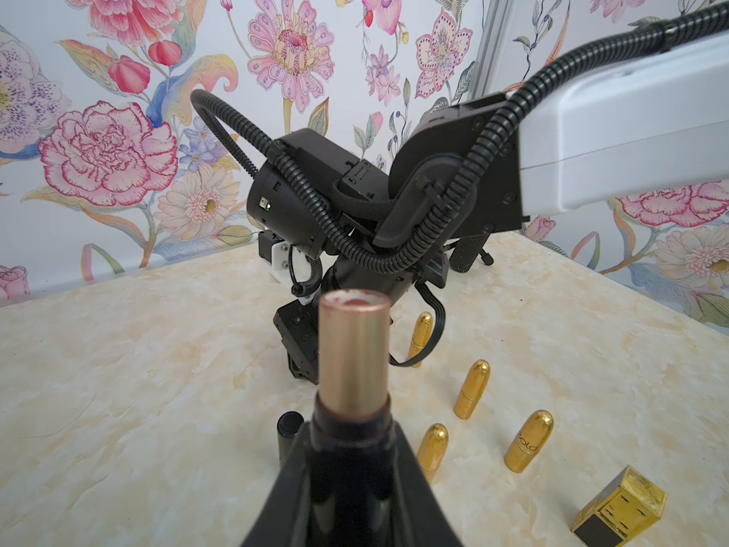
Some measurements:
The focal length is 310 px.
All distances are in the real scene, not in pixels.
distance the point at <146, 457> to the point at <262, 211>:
242 mm
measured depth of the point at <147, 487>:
249 mm
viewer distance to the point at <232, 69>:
443 mm
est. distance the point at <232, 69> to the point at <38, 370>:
430 mm
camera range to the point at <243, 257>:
519 mm
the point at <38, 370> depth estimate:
315 mm
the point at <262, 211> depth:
187 mm
